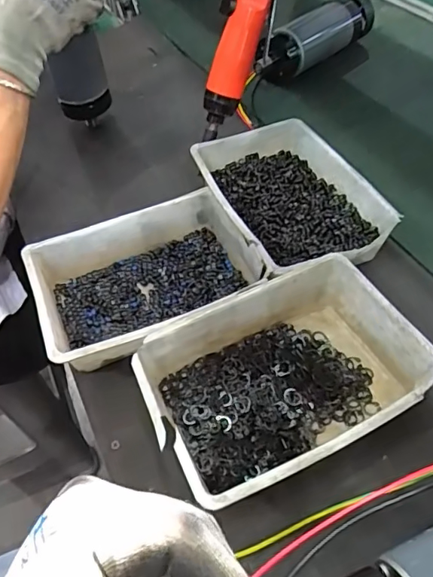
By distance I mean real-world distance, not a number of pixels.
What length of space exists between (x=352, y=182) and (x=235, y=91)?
16.6 centimetres

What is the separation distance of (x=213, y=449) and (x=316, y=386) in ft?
0.329

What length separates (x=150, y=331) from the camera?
40.4cm

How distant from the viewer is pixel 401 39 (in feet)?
2.875

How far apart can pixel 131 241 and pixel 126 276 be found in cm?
4.0

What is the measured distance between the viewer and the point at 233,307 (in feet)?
1.378

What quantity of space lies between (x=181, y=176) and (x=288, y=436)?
371 mm

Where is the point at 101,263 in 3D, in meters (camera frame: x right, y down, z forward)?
(-0.121, -0.026, 0.513)

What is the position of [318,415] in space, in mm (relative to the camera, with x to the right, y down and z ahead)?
(80, 100, 403)

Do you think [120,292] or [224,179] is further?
[224,179]

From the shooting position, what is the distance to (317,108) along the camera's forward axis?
738mm

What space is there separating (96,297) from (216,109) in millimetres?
260

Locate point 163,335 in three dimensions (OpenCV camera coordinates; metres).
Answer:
(-0.044, 0.038, 0.401)

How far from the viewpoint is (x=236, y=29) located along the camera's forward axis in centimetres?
53.0

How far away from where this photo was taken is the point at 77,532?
0.610 feet

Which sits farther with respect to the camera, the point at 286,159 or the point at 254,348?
the point at 286,159

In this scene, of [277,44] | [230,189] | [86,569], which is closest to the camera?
[86,569]

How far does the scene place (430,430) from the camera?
1.324ft

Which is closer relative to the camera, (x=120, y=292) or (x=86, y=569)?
(x=86, y=569)

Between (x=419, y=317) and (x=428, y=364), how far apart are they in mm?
97

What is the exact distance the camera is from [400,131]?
0.684 metres

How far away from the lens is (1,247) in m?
0.688

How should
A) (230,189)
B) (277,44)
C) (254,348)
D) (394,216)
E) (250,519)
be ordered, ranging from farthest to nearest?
(277,44), (230,189), (394,216), (254,348), (250,519)
